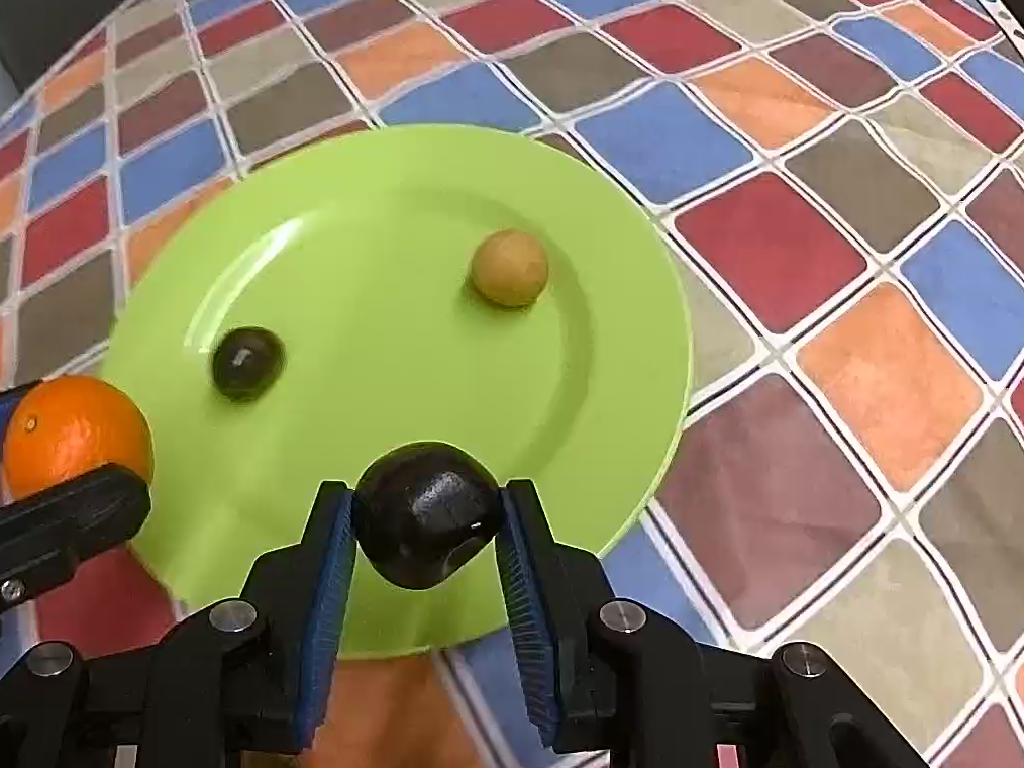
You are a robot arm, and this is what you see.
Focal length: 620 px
To place the brown fruit located at (508,266) at the orange citrus located at (76,425), the robot would have to move it horizontally to the left in the image.
the depth move for the brown fruit located at (508,266) to reach the orange citrus located at (76,425), relative to the camera, is closer
the on-screen vertical direction for getting the brown fruit located at (508,266) to the orange citrus located at (76,425) is down
